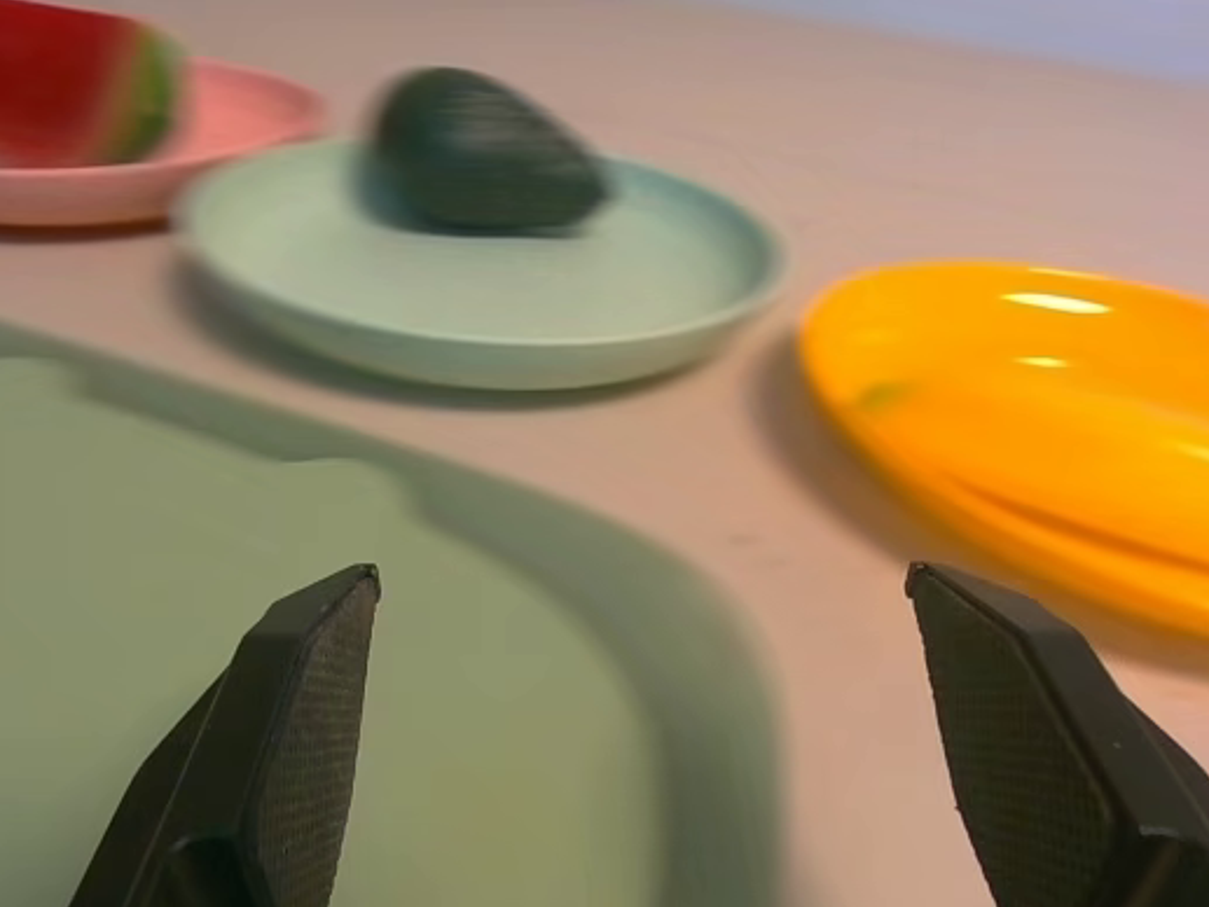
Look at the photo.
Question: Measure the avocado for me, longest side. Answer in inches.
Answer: 3.0 in.

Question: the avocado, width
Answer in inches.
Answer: 2.0 in.

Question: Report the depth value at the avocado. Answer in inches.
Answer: 12.1 in.

